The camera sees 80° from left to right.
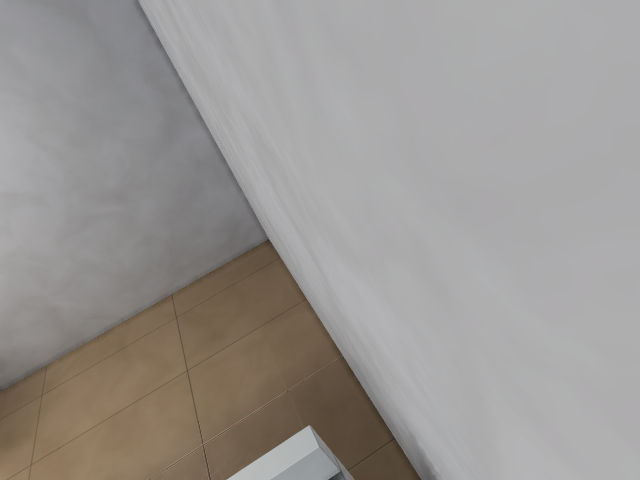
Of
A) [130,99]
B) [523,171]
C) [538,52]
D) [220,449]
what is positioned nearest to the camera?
[538,52]

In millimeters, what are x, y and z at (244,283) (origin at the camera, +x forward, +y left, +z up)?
(3294, 654, -377)

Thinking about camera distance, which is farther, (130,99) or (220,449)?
(130,99)

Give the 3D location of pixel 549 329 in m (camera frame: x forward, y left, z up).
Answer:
(0.198, -0.120, -0.047)

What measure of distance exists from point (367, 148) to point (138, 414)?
299.7 cm

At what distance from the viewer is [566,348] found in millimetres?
194

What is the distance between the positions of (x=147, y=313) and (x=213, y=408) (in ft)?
4.285

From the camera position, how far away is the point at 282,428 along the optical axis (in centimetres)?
227.4

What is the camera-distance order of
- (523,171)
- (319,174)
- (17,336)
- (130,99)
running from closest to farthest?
1. (523,171)
2. (319,174)
3. (130,99)
4. (17,336)

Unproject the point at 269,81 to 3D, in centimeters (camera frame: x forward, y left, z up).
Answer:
(45.5, 6.0, 18.9)

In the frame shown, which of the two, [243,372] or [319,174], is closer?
[319,174]

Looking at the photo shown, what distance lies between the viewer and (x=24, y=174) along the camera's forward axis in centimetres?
252.8

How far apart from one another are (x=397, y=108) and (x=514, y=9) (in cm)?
10.0

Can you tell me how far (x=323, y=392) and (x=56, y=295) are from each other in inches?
90.17

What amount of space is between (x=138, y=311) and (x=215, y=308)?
811 millimetres

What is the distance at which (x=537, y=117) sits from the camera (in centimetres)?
13.6

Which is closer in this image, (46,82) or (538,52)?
(538,52)

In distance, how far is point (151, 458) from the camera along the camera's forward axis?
2394mm

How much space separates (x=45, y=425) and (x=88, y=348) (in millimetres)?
644

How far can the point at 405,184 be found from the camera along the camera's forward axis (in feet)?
0.866

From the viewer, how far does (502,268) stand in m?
0.208

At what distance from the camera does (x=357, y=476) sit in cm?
197.1

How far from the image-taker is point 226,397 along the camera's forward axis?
2.543m
